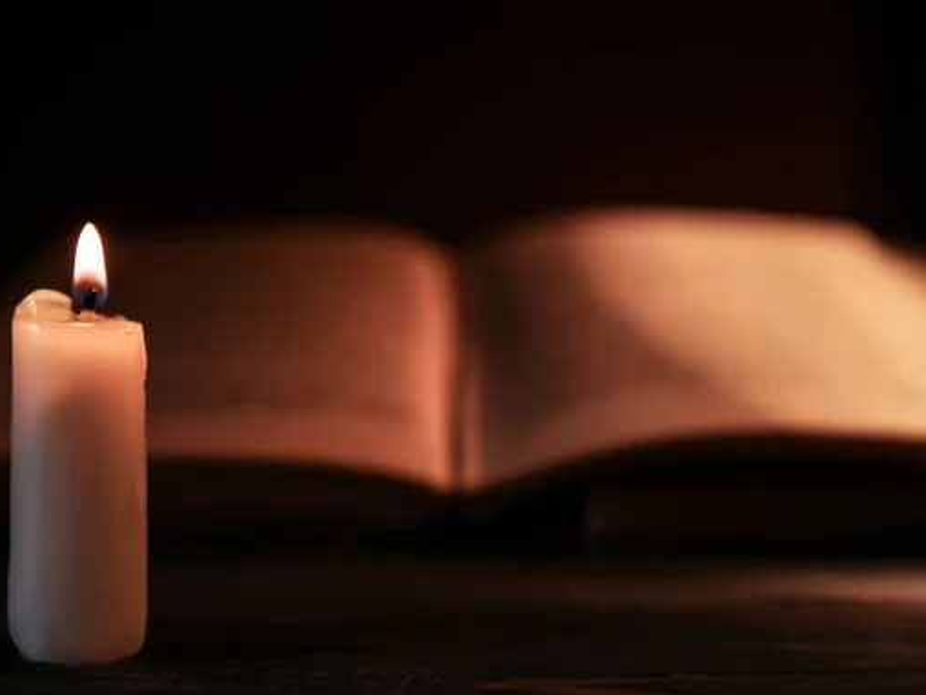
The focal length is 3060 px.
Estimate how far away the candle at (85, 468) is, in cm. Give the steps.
Opposite edges: (85, 224), (85, 663)
Real span ≈ 7.4 cm
Span in the image = 663 - 224 = 439 px
Depth = focal length * real span / span in the image = 3060 * 7.4 / 439 = 51.6 cm
